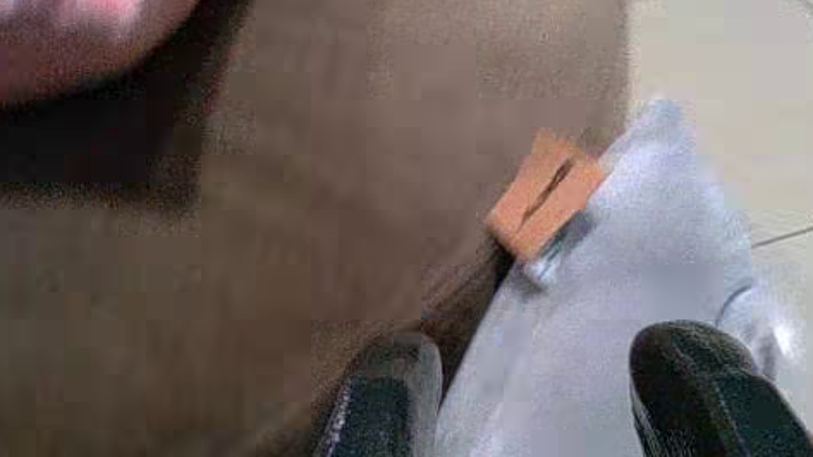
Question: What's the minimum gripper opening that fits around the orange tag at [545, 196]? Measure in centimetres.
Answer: About 4.8cm

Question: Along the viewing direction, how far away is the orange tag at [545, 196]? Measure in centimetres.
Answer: About 27.2cm

